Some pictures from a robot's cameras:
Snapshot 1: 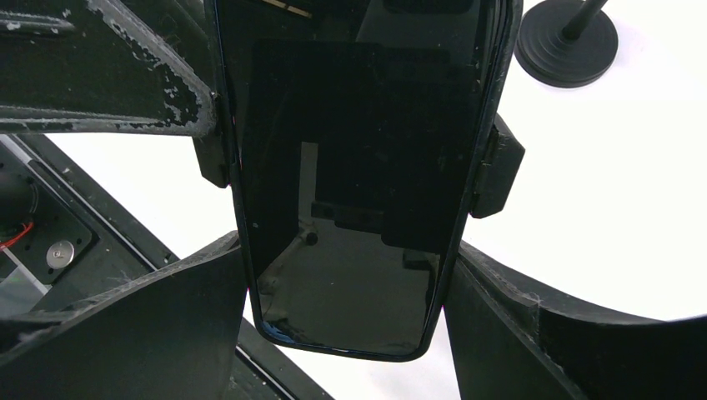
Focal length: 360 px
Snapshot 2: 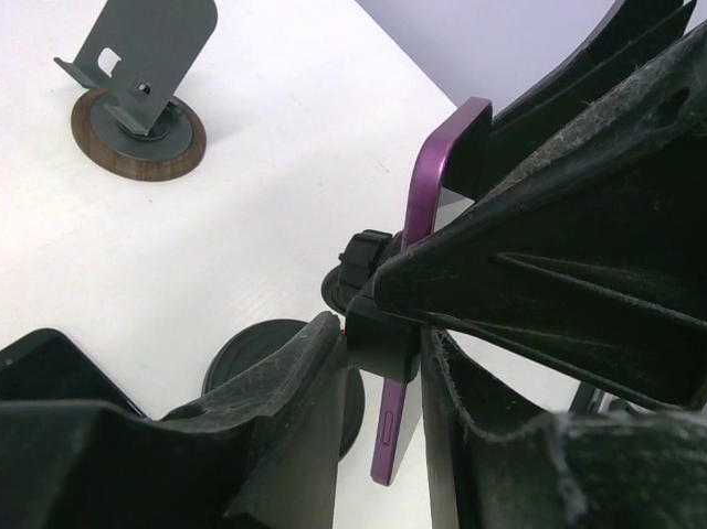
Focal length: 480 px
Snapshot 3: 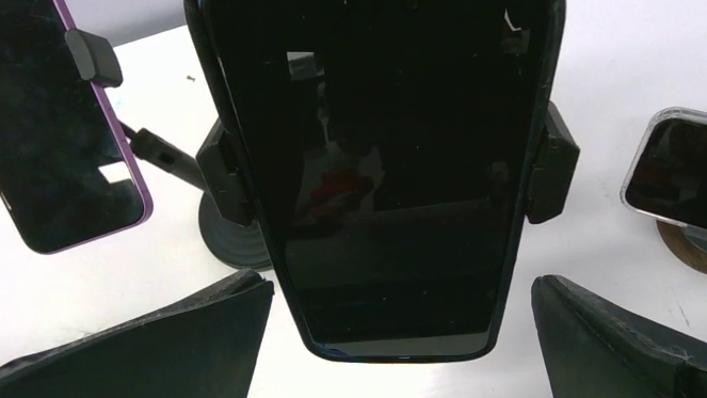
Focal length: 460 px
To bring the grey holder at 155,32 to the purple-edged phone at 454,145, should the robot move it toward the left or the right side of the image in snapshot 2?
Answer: right
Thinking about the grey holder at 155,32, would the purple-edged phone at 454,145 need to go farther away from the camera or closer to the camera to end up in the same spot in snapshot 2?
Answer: farther
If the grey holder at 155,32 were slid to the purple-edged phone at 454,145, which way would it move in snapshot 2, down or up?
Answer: down
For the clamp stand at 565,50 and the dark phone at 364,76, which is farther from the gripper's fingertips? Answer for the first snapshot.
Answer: clamp stand
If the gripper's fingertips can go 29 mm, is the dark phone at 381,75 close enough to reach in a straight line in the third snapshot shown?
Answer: No.
